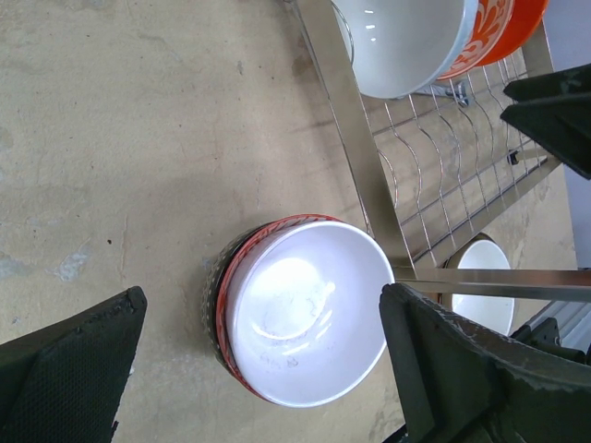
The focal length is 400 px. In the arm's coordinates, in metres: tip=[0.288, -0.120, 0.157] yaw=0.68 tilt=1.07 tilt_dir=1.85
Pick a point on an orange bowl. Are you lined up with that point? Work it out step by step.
Orange bowl: at (511, 43)
Spot straight below the gripper: (151, 281)
Gap right in the image ≈ 0.296 m
Gap up in the image ≈ 0.223 m
Image right, in the arm's axes = (cos(yaw), sin(yaw)) = (cos(0.68), sin(0.68)) = (0.778, 0.629)
Image up, in the arm's axes = (-sin(yaw), cos(yaw)) = (-0.629, 0.778)
Move = gap right × image right + gap up × image up = 0.296 × (0.778, 0.629) + 0.223 × (-0.629, 0.778) = (0.090, 0.360) m
Target = tip + move = (0.288, -0.120) + (0.090, 0.360) = (0.378, 0.240) m
Length of the move = √(0.090² + 0.360²) = 0.371 m
Lined up (within 0.02 m)? 0.371 ≥ 0.02, so no
